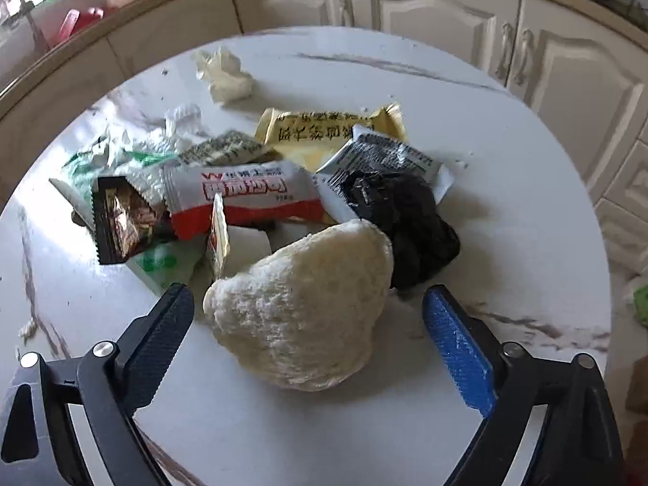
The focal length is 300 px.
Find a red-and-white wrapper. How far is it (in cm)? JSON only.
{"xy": [280, 189], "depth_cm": 14.2}
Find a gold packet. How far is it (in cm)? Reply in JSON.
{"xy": [307, 139], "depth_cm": 18.2}
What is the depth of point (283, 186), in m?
0.143
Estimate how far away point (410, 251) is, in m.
0.113
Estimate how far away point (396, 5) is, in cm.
58.2
